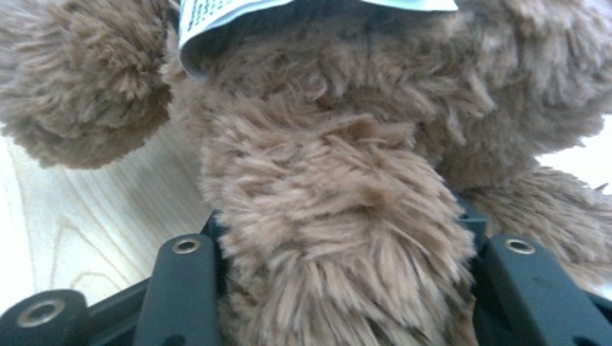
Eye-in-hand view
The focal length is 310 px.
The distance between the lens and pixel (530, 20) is 6.9 centimeters.
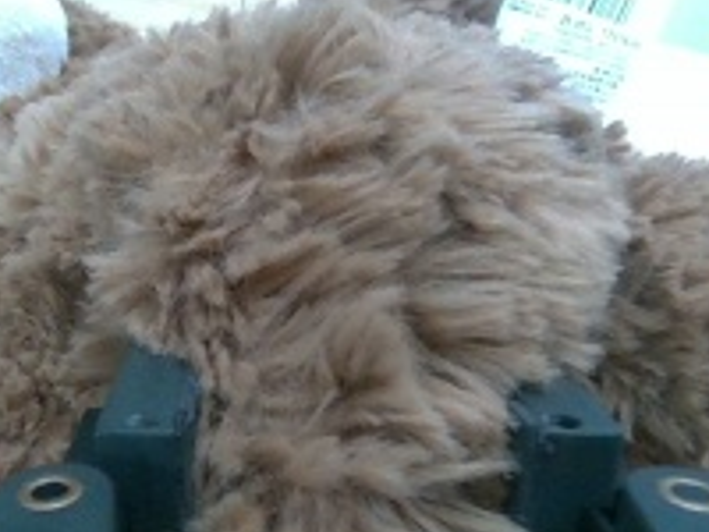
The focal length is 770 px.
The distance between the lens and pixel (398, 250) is 9.0 centimeters.
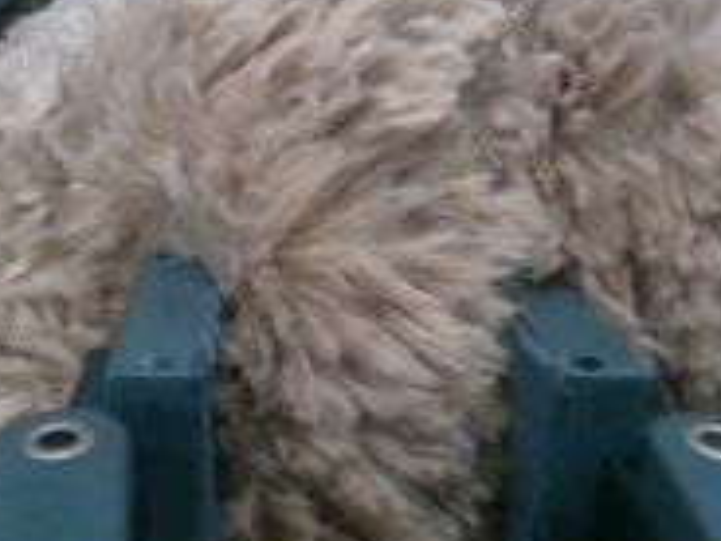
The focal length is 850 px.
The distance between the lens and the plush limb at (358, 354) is 8.1 centimeters.
